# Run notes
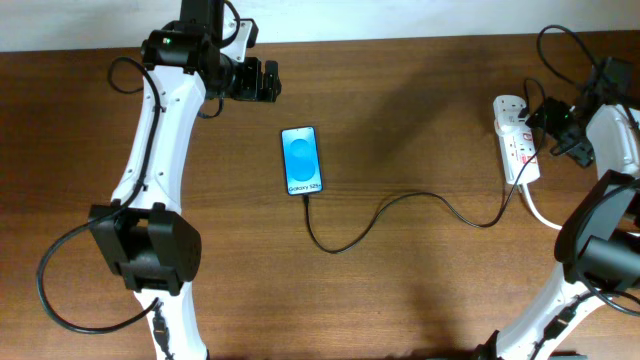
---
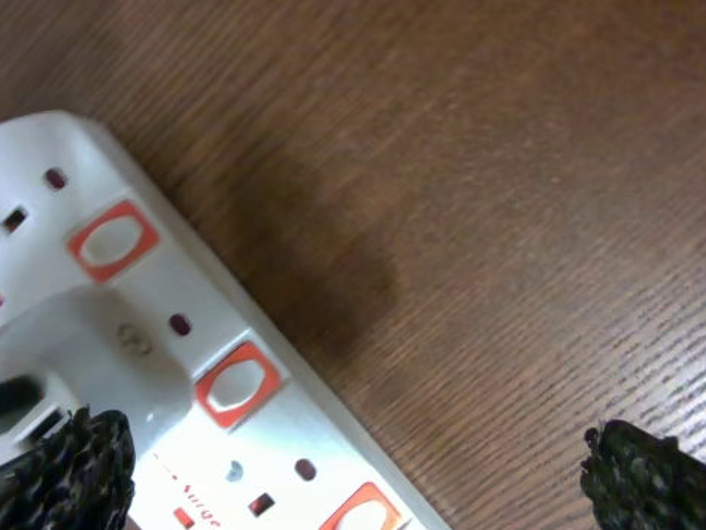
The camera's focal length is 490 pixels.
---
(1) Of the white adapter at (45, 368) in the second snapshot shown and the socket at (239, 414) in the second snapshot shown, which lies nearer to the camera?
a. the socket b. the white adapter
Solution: b
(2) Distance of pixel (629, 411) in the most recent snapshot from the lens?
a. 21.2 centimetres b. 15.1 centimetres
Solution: b
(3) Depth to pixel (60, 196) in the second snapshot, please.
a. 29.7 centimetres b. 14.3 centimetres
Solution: b
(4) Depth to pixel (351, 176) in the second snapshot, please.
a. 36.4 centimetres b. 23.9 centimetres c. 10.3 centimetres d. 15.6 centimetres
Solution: d
